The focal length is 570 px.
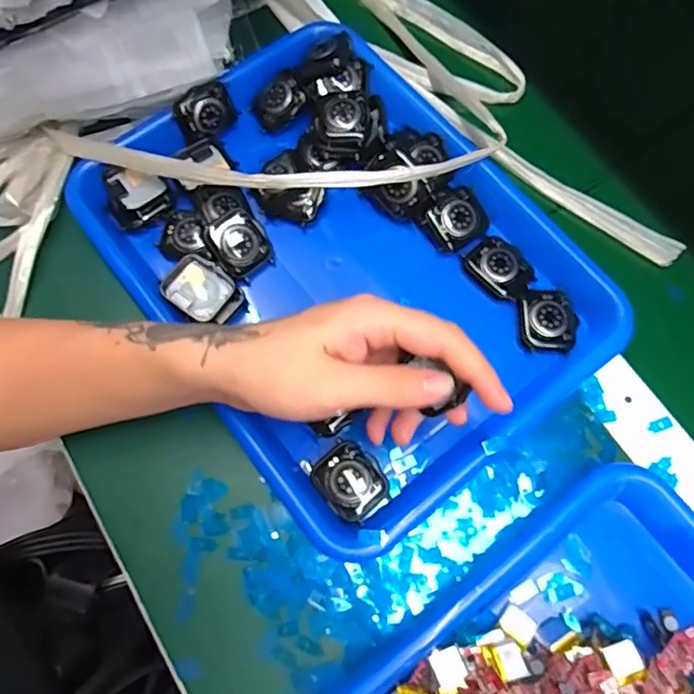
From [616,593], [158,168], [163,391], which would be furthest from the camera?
[158,168]

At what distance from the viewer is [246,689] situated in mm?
326

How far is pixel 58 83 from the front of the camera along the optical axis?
0.367 metres

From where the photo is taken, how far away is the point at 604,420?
14.63 inches

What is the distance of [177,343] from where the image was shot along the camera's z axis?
286 millimetres

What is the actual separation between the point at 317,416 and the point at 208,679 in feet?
0.585

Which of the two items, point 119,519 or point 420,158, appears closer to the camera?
point 119,519

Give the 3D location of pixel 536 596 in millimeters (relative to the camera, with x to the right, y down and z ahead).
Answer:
(111, 146, 336)

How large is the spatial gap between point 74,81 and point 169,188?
3.44 inches

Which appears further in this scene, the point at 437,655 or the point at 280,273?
the point at 280,273

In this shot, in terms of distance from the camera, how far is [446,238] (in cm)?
39.7

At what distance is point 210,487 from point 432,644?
158 mm

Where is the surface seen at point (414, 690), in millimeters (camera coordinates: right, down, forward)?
(37, 186, 310)

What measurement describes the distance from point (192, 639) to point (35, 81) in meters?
0.357

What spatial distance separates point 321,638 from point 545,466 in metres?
0.172

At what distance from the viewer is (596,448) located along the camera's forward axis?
1.206 ft

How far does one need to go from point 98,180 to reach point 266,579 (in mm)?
292

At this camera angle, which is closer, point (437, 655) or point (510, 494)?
point (437, 655)

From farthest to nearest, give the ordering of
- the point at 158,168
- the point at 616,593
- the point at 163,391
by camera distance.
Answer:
1. the point at 158,168
2. the point at 616,593
3. the point at 163,391

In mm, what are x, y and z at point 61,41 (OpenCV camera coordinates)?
(-176, -188, 347)

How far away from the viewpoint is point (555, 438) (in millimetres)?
368

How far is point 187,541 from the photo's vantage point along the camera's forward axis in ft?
1.152

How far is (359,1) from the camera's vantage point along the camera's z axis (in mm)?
473
